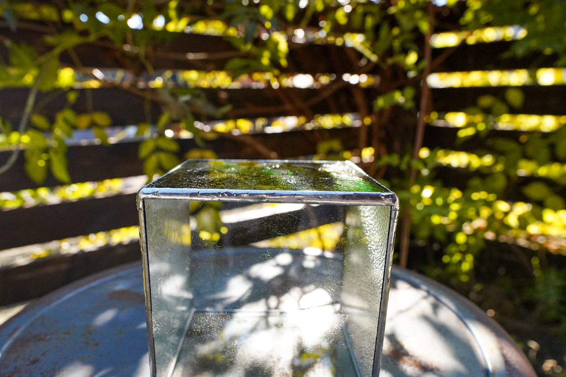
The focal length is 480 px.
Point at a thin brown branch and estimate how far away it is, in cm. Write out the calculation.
Pixel: (417, 139)
Opposite edges: (401, 266), (433, 6)
Span in the image = √((433 - 401)² + (266 - 6)²) = 262 px
Physical span ≈ 50.0 cm
Depth = focal length · physical span / span in the image = 480 · 50.0 / 262 = 91.6 cm
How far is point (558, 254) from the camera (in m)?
1.008
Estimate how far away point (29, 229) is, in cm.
82.8
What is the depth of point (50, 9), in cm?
73.6
